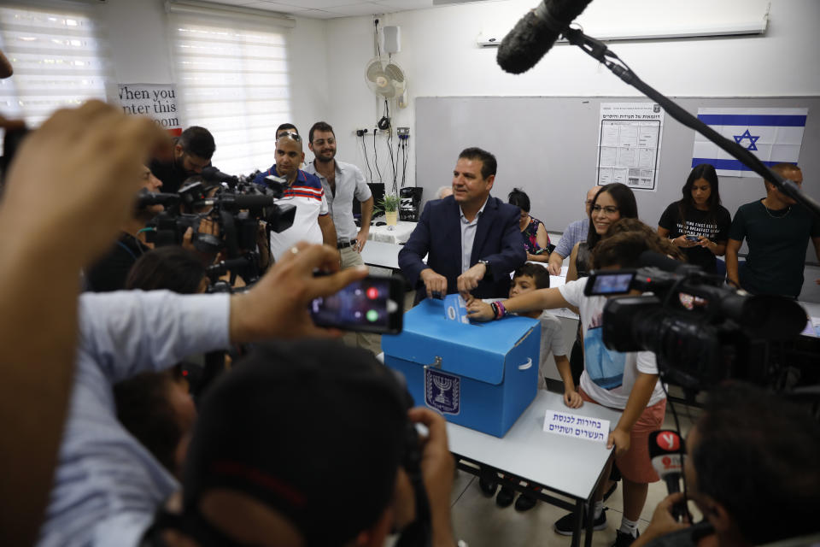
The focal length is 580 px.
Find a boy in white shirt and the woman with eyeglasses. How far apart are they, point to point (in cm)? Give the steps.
Boy in white shirt: pixel (548, 344), depth: about 220.4 cm
Woman with eyeglasses: pixel (582, 251), depth: about 262.5 cm
Offset in the image plane: about 44.6 cm
Depth offset = 262.5 - 220.4 = 42.1 cm
Total distance = sqrt(offset in the image plane^2 + depth offset^2) = sqrt(44.6^2 + 42.1^2) = 61.3 cm
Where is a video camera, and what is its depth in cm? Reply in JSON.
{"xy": [694, 323], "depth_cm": 109.9}
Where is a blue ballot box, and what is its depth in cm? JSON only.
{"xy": [467, 365], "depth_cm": 174.7}
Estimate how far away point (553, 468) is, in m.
1.72
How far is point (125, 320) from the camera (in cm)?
89.6
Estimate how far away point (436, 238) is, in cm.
248.4
